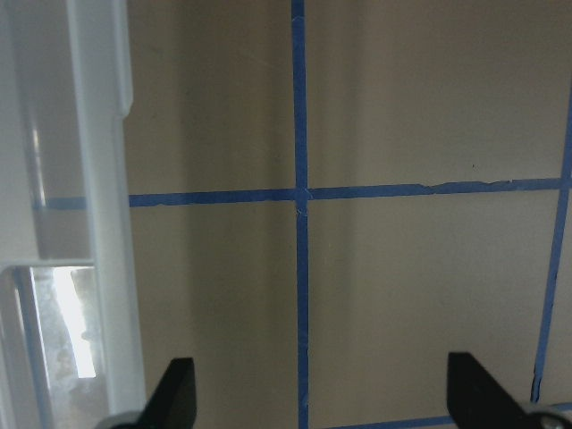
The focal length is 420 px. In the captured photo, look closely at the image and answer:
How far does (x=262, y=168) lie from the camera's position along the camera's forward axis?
324 mm

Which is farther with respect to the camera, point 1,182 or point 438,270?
point 438,270

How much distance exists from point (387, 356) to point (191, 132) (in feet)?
0.850

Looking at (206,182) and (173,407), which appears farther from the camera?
(206,182)

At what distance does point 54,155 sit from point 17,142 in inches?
1.06

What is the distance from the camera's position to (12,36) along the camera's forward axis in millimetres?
283

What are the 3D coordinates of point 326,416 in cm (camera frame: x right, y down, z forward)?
(3.6, 18.9, 38.9)

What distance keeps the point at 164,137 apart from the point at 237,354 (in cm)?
19.3

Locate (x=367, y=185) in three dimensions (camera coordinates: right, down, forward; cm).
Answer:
(6.4, -2.4, 33.5)

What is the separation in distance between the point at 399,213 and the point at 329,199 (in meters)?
0.061

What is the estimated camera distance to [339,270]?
1.154 feet

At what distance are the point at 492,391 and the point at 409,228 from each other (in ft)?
0.785

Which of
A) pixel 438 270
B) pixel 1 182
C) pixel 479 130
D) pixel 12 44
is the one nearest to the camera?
pixel 12 44

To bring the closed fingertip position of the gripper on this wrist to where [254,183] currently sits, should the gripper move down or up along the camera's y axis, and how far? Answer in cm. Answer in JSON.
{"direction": "up", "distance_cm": 8.2}

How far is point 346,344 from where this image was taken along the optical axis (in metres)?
0.371

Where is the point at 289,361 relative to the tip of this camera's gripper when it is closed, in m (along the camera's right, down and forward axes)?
(-0.011, 0.073, 0.209)

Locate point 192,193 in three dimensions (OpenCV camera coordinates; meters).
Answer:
(-0.074, -0.016, 0.323)

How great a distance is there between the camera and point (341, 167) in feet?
1.082

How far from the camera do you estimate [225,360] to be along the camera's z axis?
1.190 feet

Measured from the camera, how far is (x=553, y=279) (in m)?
0.375

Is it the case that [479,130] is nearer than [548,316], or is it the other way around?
[479,130]

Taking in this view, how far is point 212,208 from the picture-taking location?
0.328m

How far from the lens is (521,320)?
38.2cm

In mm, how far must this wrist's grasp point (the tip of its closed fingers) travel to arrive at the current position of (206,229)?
193

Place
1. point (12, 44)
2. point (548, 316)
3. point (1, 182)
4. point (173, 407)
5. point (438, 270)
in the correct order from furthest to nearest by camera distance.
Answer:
point (548, 316) > point (438, 270) > point (1, 182) > point (12, 44) > point (173, 407)

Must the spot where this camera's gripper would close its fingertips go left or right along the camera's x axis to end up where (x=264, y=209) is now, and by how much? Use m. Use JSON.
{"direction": "left", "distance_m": 0.030}

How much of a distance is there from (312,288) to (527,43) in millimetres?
257
